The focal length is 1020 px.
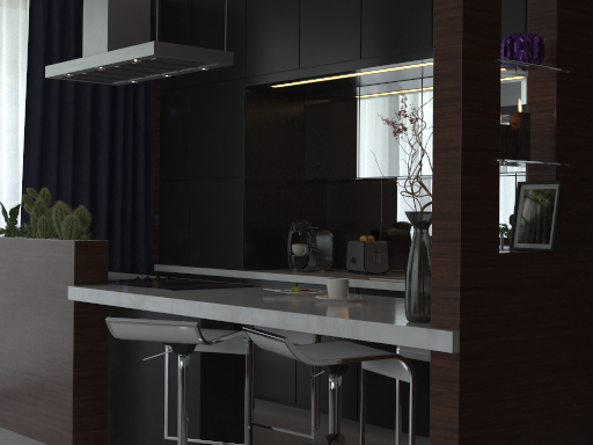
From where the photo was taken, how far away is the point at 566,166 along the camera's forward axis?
3246 mm

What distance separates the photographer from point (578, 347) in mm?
3294

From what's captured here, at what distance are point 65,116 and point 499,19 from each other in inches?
158

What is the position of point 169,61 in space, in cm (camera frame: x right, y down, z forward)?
(-60, -75, 479)

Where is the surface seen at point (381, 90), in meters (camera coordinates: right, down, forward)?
(0.49, -0.76, 5.95)

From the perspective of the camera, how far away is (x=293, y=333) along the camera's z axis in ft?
13.4

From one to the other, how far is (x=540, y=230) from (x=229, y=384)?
1.62 metres

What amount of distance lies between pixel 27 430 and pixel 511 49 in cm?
311

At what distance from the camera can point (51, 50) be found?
640cm

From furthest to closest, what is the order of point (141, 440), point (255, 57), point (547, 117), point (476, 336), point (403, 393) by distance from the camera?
1. point (255, 57)
2. point (403, 393)
3. point (141, 440)
4. point (547, 117)
5. point (476, 336)

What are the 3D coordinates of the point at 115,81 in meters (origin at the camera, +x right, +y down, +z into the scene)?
(-0.98, -0.76, 5.50)

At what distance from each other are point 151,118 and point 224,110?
800mm

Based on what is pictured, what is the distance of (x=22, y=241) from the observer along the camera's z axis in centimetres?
502

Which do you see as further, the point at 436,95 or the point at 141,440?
the point at 141,440

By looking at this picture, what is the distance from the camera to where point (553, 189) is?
10.5 feet

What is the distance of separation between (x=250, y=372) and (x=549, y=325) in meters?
1.48

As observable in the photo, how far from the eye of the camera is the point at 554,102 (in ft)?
10.5

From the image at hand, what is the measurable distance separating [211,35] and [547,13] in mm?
3485

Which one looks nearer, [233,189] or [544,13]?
[544,13]

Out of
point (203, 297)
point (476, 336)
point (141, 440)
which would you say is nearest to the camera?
point (476, 336)

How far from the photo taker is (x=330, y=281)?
12.8 ft

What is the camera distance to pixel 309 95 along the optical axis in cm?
642

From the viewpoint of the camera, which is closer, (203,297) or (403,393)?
(203,297)
